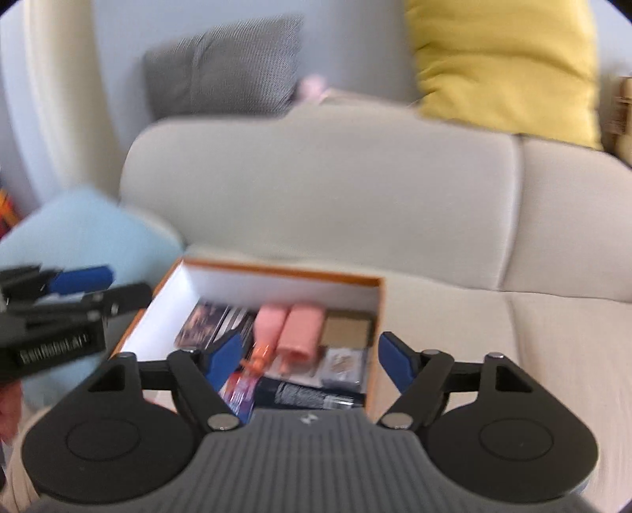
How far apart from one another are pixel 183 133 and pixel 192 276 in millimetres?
412

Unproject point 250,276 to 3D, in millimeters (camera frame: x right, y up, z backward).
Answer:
(-72, -13, -409)

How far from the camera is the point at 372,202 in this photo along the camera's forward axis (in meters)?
0.535

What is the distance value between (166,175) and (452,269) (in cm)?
69.6

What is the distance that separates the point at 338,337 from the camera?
14.10 inches

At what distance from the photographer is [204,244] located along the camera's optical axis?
0.688 m

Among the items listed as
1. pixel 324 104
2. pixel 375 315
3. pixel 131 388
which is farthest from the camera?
pixel 324 104

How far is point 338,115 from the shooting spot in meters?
0.512

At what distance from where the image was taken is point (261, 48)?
494 millimetres

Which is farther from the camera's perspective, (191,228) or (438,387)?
(191,228)

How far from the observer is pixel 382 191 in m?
0.519

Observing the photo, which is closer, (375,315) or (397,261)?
(375,315)

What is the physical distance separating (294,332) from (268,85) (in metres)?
0.513

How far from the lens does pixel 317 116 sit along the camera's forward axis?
0.523 metres

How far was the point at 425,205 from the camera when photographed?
1.595ft

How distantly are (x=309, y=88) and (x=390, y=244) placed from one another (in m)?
0.388

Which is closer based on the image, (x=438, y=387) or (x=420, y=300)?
(x=438, y=387)

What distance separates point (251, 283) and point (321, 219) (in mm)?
240

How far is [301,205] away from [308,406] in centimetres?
40.7

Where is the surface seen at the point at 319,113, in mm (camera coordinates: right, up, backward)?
(38, 313, -523)

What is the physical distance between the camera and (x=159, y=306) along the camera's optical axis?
1.264 feet

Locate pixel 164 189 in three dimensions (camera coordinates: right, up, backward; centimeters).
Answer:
(-35.4, 20.3, -66.8)

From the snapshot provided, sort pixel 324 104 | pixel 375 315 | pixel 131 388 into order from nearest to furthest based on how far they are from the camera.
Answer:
pixel 131 388 → pixel 375 315 → pixel 324 104
